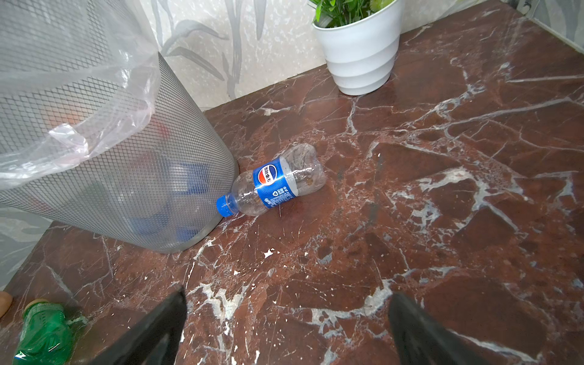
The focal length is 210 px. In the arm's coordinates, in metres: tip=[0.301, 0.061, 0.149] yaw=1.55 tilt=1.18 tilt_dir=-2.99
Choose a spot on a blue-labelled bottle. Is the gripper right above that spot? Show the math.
Blue-labelled bottle: at (293, 176)
Where the gripper would land: (339, 330)
Gap right in the picture ≈ -0.022 m
Gap up in the picture ≈ 0.147 m
Picture right, in the arm's axes = (cos(yaw), sin(yaw)) = (cos(1.55), sin(1.55)) = (0.021, 1.000)
Picture up, in the arm's axes = (-sin(yaw), cos(yaw)) = (-1.000, 0.021)
Move = gap right × picture right + gap up × picture up = -0.022 × (0.021, 1.000) + 0.147 × (-1.000, 0.021) = (-0.147, -0.019) m
Goal = tip + move = (0.301, 0.061) + (-0.147, -0.019) = (0.154, 0.042) m
Length of the move = √((-0.147)² + (-0.019)²) = 0.148 m
Lined up (within 0.02 m)? 0.148 ≥ 0.02, so no
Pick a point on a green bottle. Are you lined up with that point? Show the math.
Green bottle: at (45, 346)
Where the gripper would land: (339, 330)
Gap right in the picture ≈ -0.412 m
Gap up in the picture ≈ -0.005 m
Picture right, in the arm's axes = (cos(yaw), sin(yaw)) = (cos(1.55), sin(1.55)) = (0.021, 1.000)
Picture up, in the arm's axes = (-sin(yaw), cos(yaw)) = (-1.000, 0.021)
Move = gap right × picture right + gap up × picture up = -0.412 × (0.021, 1.000) + (-0.005) × (-1.000, 0.021) = (-0.004, -0.412) m
Goal = tip + move = (0.301, 0.061) + (-0.004, -0.412) = (0.297, -0.351) m
Length of the move = √((-0.004)² + (-0.412)²) = 0.412 m
Lined up (within 0.02 m)? 0.412 ≥ 0.02, so no
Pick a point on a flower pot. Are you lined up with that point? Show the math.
Flower pot: at (359, 46)
Where the gripper would land: (339, 330)
Gap right in the picture ≈ 0.099 m
Gap up in the picture ≈ 0.297 m
Picture right, in the arm's axes = (cos(yaw), sin(yaw)) = (cos(1.55), sin(1.55)) = (0.021, 1.000)
Picture up, in the arm's axes = (-sin(yaw), cos(yaw)) = (-1.000, 0.021)
Move = gap right × picture right + gap up × picture up = 0.099 × (0.021, 1.000) + 0.297 × (-1.000, 0.021) = (-0.295, 0.105) m
Goal = tip + move = (0.301, 0.061) + (-0.295, 0.105) = (0.006, 0.166) m
Length of the move = √((-0.295)² + 0.105²) = 0.313 m
Lined up (within 0.02 m)? 0.313 ≥ 0.02, so no
